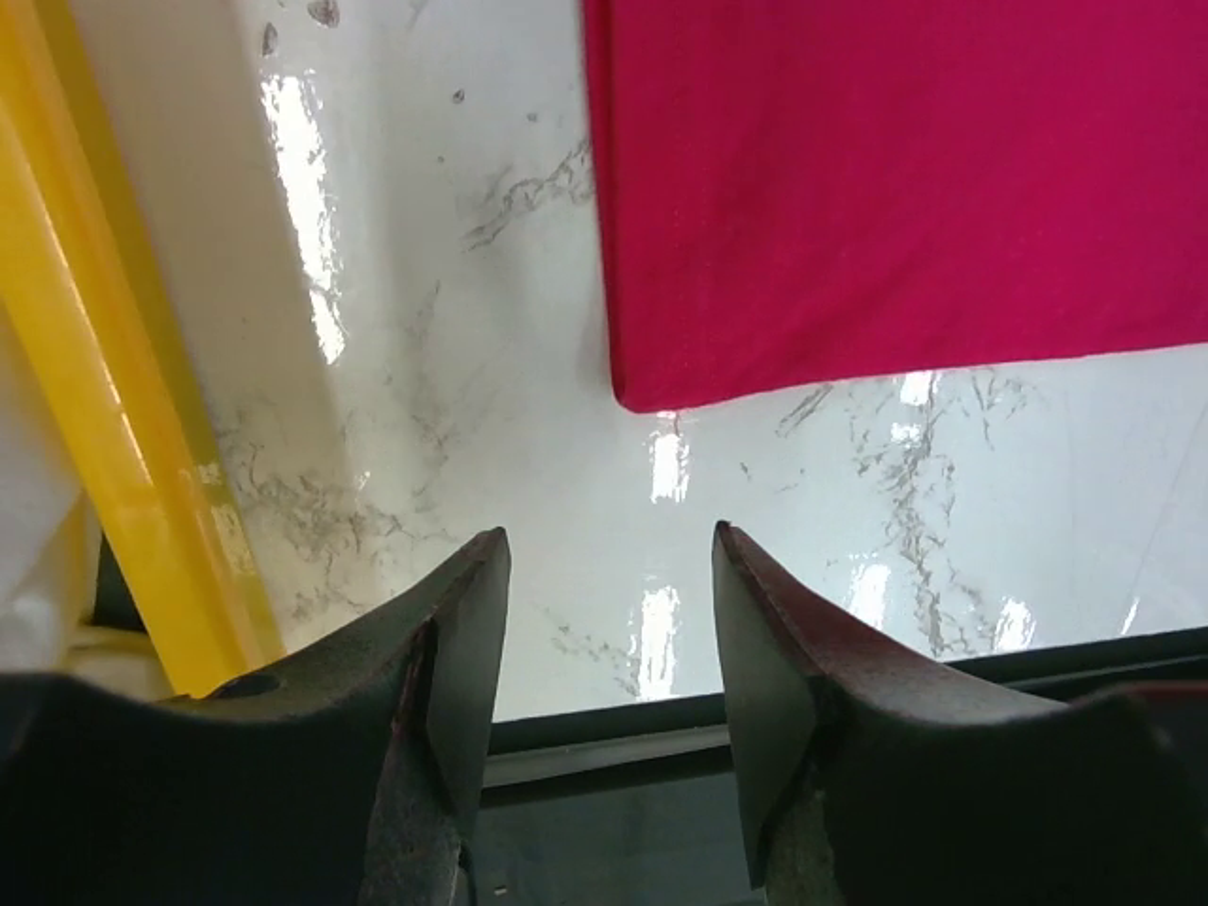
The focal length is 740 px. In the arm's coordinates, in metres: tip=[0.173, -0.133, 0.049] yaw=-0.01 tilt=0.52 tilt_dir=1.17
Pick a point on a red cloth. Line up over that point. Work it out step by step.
Red cloth: pixel (854, 187)
Where the gripper would land: (572, 464)
Gap right in the picture: about 0.066 m
Gap up in the picture: about 0.066 m
Picture right, in the arm's axes = (cos(yaw), sin(yaw)) = (cos(-0.01), sin(-0.01)) = (1.000, -0.010)
Picture up, in the arm's axes = (-sin(yaw), cos(yaw)) = (0.010, 1.000)
Move = gap right * picture right + gap up * picture up = 0.066 * (1.000, -0.010) + 0.066 * (0.010, 1.000) = (0.067, 0.065) m
New position = tip + move = (0.173, -0.133) + (0.067, 0.065) = (0.240, -0.068) m
Length of the move = sqrt(0.067^2 + 0.065^2) = 0.093 m
Already lined up (within 0.02 m)? 0.093 >= 0.02, so no
